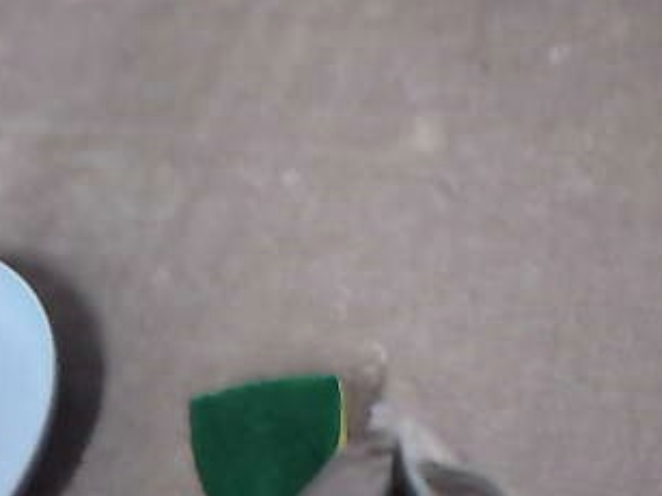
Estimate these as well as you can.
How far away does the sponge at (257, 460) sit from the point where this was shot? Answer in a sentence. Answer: Measured from the camera, the sponge at (257, 460) is 39.6 cm away.
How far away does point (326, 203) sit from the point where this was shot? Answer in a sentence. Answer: Measured from the camera, point (326, 203) is 50.4 cm away.
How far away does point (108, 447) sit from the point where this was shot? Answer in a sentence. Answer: Measured from the camera, point (108, 447) is 45.8 cm away.
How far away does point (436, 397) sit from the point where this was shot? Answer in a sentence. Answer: Measured from the camera, point (436, 397) is 42.7 cm away.
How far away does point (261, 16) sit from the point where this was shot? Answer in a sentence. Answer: Measured from the camera, point (261, 16) is 59.5 cm away.
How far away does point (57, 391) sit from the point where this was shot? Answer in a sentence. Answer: Measured from the camera, point (57, 391) is 45.7 cm away.
